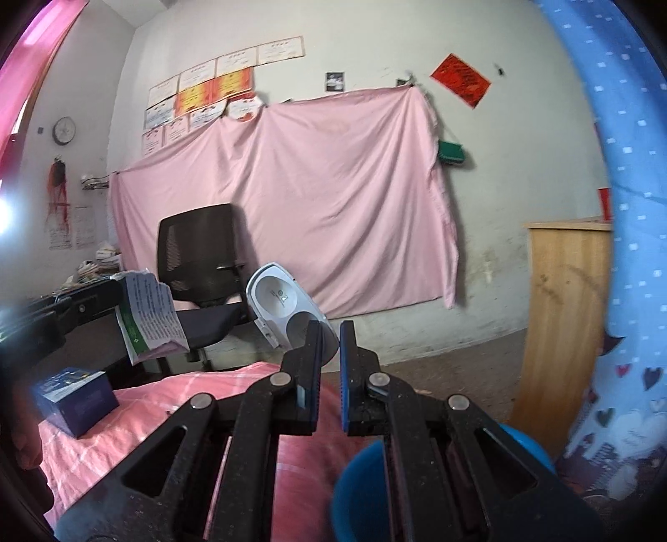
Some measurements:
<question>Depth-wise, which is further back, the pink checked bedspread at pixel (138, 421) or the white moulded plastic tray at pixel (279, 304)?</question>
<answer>The pink checked bedspread.</answer>
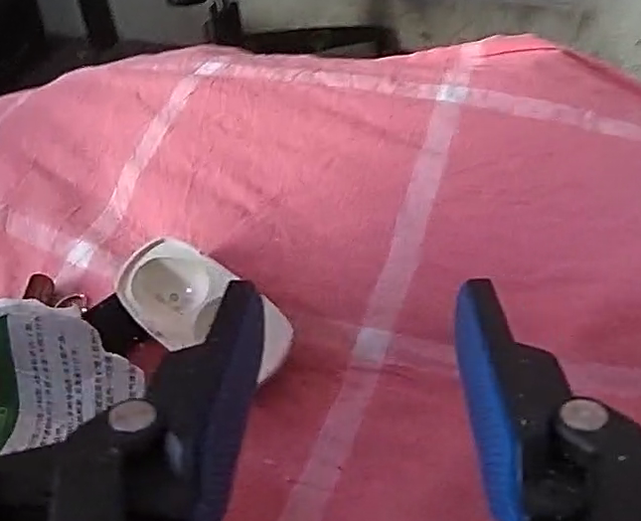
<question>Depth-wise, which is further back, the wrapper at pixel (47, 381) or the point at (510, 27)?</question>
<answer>The point at (510, 27).</answer>
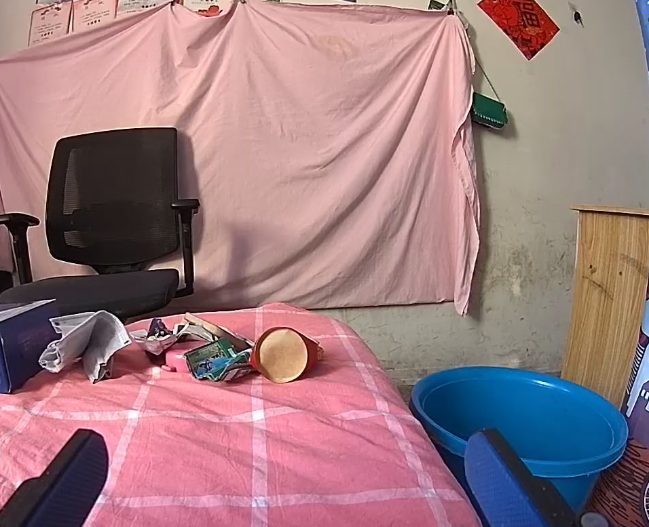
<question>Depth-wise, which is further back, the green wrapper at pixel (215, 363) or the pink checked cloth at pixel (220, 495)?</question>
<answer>The green wrapper.</answer>
